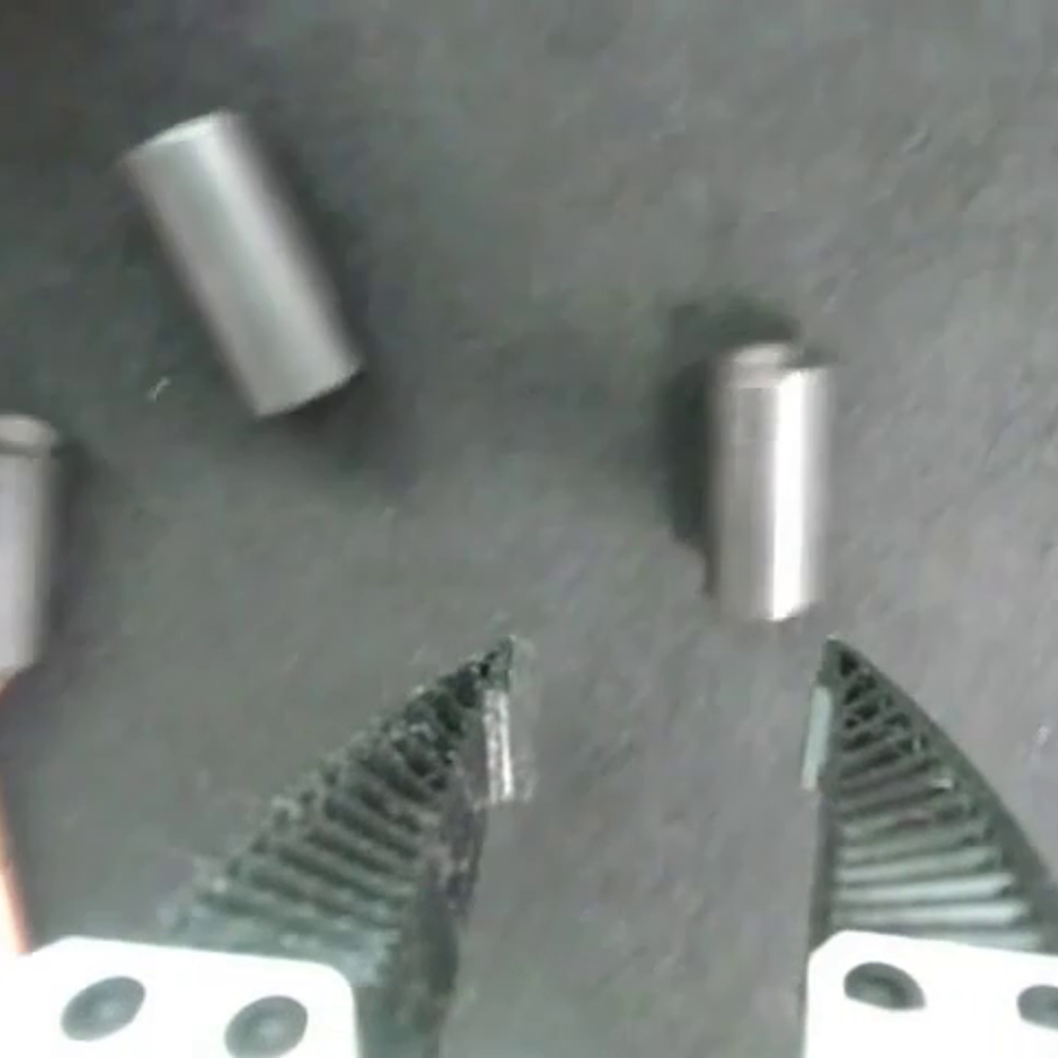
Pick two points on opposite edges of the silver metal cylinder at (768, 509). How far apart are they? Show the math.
Actual span: about 3.9 cm
Edges: (765, 621), (773, 343)
Span in the image = sqrt((773 - 765)^2 + (621 - 343)^2) = 278 px
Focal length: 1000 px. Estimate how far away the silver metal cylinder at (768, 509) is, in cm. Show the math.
Distance = focal length * actual span / span in the image = 1000 * 3.9 / 278 = 14.0 cm
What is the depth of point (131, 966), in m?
0.07
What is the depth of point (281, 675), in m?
0.16
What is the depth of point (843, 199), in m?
0.14
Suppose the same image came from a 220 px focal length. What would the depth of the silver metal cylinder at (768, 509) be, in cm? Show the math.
Distance = focal length * actual span / span in the image = 220 * 3.9 / 278 = 3.1 cm
